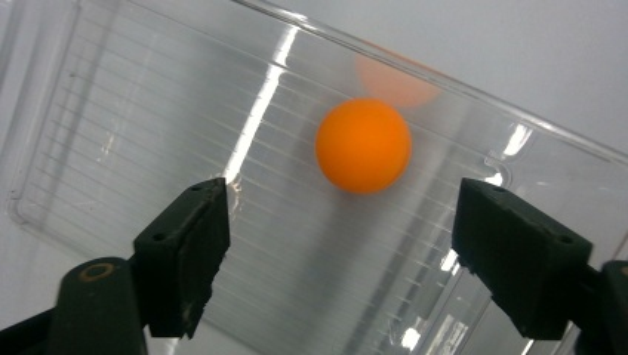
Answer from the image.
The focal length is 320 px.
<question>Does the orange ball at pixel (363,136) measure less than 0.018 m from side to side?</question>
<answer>no</answer>
